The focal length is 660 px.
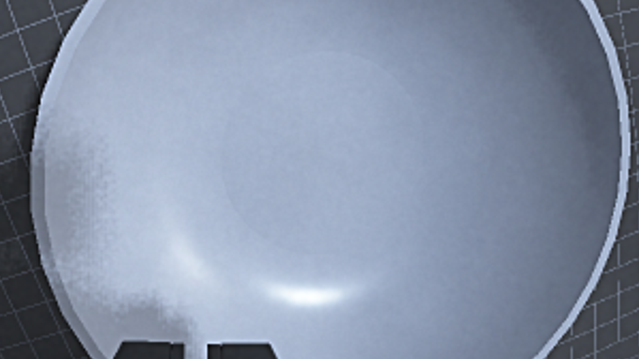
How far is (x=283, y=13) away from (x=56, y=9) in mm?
61

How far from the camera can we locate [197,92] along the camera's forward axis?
6.83 inches

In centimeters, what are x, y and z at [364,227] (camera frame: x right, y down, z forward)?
(1.3, 1.4, 19.6)

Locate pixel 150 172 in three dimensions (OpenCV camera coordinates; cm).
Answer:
(-4.5, -0.2, 17.1)

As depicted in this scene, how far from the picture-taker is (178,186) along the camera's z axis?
0.178 metres

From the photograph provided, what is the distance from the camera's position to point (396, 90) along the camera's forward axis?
0.187 m

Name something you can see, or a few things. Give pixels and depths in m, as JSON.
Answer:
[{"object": "bowl", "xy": [336, 142], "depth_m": 0.187}]

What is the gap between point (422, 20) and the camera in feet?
0.582

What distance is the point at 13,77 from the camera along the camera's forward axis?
6.51 inches

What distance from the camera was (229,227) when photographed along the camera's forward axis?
18.7 cm

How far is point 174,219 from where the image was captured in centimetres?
17.8

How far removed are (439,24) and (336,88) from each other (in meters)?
0.034

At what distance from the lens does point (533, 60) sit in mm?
173
